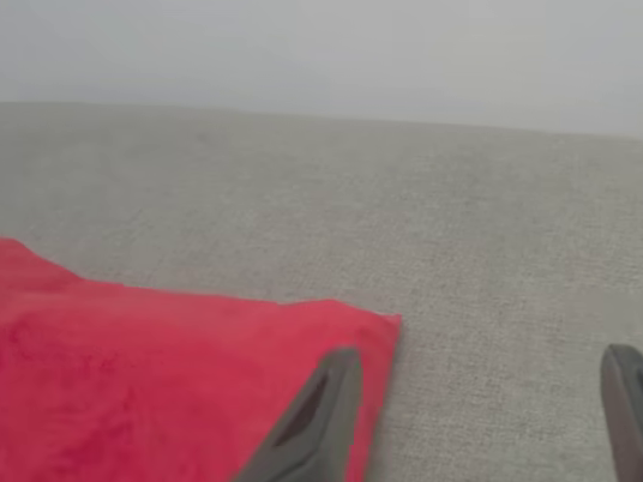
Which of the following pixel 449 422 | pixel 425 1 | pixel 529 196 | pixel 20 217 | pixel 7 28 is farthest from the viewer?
pixel 7 28

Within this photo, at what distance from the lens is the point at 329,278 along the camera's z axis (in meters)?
0.29

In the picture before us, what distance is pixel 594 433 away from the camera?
0.649 feet

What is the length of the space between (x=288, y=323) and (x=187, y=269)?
0.337 feet

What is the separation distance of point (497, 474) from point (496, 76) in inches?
17.03

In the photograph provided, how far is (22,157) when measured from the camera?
490 millimetres

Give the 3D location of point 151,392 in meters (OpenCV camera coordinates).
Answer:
(-0.056, 0.052, 0.217)

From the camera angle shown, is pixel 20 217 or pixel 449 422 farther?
pixel 20 217

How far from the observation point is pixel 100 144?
479 mm

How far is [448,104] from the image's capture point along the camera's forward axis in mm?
575

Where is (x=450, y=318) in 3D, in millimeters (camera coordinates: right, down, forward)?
(56, 34, 255)

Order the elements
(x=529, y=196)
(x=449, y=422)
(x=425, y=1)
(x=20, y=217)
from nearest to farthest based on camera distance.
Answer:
(x=449, y=422), (x=529, y=196), (x=20, y=217), (x=425, y=1)

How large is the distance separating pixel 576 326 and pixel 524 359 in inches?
1.15

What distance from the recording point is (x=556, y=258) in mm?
272

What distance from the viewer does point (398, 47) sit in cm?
56.2

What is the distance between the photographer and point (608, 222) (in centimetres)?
28.8

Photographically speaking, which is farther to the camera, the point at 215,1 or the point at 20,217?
the point at 215,1

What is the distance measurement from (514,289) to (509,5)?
34.3 centimetres

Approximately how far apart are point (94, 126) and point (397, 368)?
1.202ft

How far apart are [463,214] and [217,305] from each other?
0.14 m

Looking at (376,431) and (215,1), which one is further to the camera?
(215,1)

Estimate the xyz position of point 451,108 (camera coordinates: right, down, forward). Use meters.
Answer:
(0.127, -0.131, 0.576)

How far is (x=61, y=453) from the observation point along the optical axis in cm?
21.7
